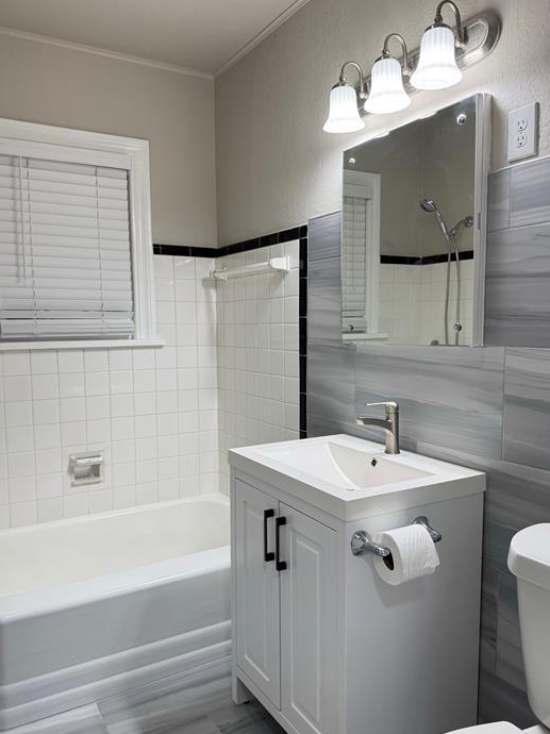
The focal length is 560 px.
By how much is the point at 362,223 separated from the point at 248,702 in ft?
5.65

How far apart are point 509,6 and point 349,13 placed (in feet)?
2.38

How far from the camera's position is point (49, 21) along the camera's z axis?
2.39 metres

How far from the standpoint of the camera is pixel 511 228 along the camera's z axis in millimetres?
1500

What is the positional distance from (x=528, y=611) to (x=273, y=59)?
7.64ft

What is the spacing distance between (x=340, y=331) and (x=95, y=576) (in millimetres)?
1672

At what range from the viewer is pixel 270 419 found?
264 centimetres

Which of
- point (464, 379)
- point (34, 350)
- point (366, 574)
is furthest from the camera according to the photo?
point (34, 350)

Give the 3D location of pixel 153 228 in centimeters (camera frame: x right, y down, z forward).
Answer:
(-62, -71, 286)

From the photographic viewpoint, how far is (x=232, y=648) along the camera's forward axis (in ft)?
6.27

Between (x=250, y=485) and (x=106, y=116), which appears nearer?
(x=250, y=485)

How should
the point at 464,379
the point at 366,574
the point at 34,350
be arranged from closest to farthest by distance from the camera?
the point at 366,574 < the point at 464,379 < the point at 34,350

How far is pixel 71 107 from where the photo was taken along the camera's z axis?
2.62 meters

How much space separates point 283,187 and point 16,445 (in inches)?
66.3

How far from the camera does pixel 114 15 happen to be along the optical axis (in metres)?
2.35

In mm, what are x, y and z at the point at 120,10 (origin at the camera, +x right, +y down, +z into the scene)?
(-634, -1466, 2309)

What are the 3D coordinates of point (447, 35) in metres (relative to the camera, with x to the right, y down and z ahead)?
(0.47, -0.90, 1.54)

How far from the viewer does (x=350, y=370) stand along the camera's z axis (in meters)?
2.11

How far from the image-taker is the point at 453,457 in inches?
67.0

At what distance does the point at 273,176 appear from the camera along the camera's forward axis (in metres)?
2.52

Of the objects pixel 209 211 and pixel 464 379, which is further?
pixel 209 211

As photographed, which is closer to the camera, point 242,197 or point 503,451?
point 503,451

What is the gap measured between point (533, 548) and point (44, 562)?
2200 mm
